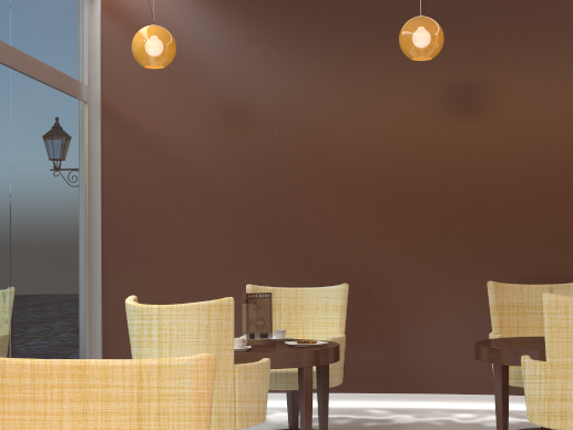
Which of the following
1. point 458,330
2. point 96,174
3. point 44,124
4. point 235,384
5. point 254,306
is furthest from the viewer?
point 96,174

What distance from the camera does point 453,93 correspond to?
7796mm

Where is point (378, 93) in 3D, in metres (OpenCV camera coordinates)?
(0.75, -0.99, 7.94)

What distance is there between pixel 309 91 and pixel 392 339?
2.13m

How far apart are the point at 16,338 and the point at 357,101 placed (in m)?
3.23

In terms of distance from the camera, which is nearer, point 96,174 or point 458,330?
point 458,330

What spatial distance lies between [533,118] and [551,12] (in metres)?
0.83

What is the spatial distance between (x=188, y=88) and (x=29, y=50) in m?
1.58

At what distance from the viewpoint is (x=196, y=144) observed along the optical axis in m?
8.18

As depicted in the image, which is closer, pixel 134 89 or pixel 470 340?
pixel 470 340

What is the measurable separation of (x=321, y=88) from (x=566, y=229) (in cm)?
227

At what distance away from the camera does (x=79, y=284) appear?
7.94 metres

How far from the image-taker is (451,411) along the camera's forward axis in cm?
750

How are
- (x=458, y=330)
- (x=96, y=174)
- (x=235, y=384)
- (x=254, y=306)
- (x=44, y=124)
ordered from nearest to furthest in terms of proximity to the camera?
(x=235, y=384)
(x=254, y=306)
(x=44, y=124)
(x=458, y=330)
(x=96, y=174)

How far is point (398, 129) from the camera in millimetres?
7895

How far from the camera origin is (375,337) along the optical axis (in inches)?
310

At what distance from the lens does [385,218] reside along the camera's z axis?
7894mm

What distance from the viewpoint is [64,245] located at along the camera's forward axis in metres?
7.62

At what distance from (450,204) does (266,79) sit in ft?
6.01

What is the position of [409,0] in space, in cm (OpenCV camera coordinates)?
(100, -174, 791)

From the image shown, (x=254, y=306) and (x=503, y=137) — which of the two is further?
(x=503, y=137)

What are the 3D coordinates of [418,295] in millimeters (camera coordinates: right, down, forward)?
(1054, 641, 7813)

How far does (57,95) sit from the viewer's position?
7509mm
